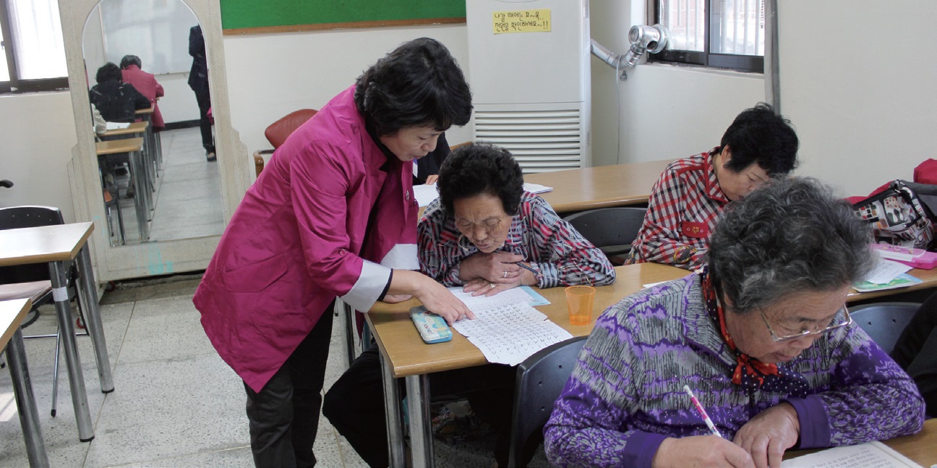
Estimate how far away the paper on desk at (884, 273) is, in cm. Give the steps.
Edges: (863, 279), (912, 267)
Actual span ≈ 14.5 cm
Apparent span = √((912 - 863)² + (279 - 267)²) = 50 px
Focal length ≈ 730 px
Distance from the camera = focal length × actual span / apparent span = 730 × 14.5 / 50 = 211.7 cm
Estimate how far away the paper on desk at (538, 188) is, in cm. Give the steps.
Edges: (523, 185), (551, 191)
Actual span ≈ 12.8 cm
Apparent span = √((551 - 523)² + (191 - 185)²) = 29 px
Distance from the camera = focal length × actual span / apparent span = 730 × 12.8 / 29 = 322.2 cm
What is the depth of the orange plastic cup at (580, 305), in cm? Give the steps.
Edges: (580, 285), (580, 325)
Actual span ≈ 10.1 cm
Apparent span = 325 - 285 = 40 px
Distance from the camera = focal length × actual span / apparent span = 730 × 10.1 / 40 = 184.3 cm
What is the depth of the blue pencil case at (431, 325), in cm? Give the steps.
Edges: (420, 306), (440, 343)
Actual span ≈ 10.3 cm
Apparent span = √((440 - 420)² + (343 - 306)²) = 42 px
Distance from the camera = focal length × actual span / apparent span = 730 × 10.3 / 42 = 179.0 cm
